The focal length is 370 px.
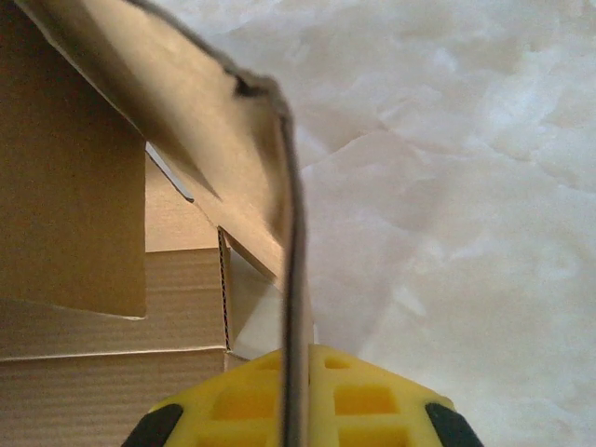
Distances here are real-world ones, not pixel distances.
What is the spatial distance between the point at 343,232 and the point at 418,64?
0.103 metres

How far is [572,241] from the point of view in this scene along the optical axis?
155mm

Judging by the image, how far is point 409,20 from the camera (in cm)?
20.9

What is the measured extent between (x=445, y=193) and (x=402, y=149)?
3.1 centimetres

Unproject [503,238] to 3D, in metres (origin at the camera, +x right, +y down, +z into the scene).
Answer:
(0.091, 0.005, 0.161)

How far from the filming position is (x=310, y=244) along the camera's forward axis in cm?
17.8

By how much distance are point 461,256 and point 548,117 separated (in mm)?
82

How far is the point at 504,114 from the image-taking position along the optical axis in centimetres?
17.9

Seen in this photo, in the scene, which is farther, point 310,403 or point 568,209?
point 568,209

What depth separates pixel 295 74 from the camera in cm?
21.3

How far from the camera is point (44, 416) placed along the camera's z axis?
17.3 cm

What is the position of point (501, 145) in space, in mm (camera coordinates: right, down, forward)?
(98, -39, 175)

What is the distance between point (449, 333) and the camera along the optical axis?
15.4 cm

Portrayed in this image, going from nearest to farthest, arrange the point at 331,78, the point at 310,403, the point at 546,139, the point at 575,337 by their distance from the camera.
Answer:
1. the point at 310,403
2. the point at 575,337
3. the point at 546,139
4. the point at 331,78

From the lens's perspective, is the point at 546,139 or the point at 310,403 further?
the point at 546,139

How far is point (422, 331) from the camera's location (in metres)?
0.156

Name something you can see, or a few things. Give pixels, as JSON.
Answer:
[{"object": "paper box", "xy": [200, 139]}]

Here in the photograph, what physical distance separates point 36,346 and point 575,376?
0.244 m
